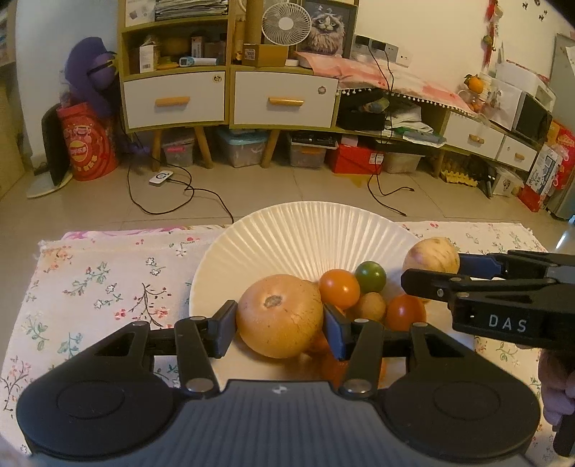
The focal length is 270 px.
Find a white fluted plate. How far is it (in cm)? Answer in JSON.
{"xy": [298, 234], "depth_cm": 23.4}
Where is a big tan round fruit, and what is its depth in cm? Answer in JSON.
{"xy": [280, 316], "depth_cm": 12.8}
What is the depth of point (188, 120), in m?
0.824
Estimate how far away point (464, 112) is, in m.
0.874
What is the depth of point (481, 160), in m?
1.146
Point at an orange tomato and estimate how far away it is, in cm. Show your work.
Location: (339, 288)
Endpoints: (334, 269), (344, 310)
Apparent size = √((344 - 334)² + (310 - 269)²) = 42 px
Actual size ≈ 3.2 cm
Distance = focal length · actual size / apparent size = 270 · 3.2 / 42 = 20.6 cm
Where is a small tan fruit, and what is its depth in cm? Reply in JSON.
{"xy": [370, 306], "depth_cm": 18.4}
